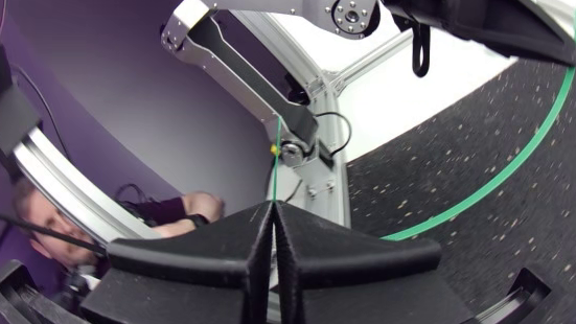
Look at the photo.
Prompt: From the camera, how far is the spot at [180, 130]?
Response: 130.1 centimeters

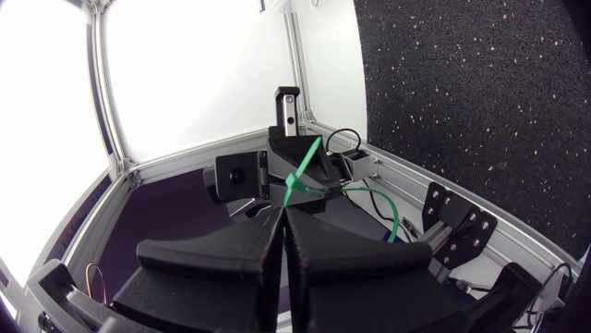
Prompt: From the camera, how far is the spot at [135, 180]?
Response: 63.8 centimeters

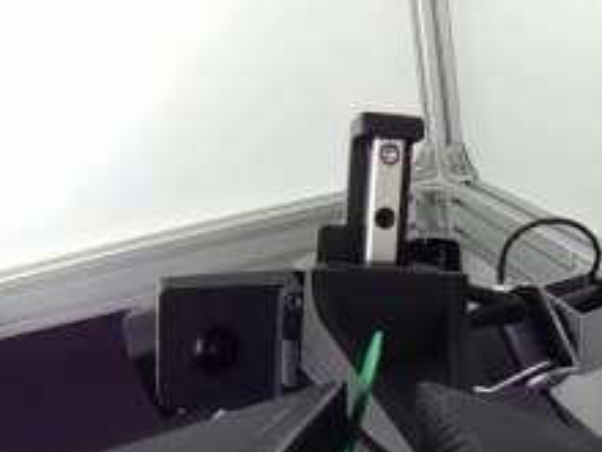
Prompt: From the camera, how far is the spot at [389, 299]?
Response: 17.8 centimeters

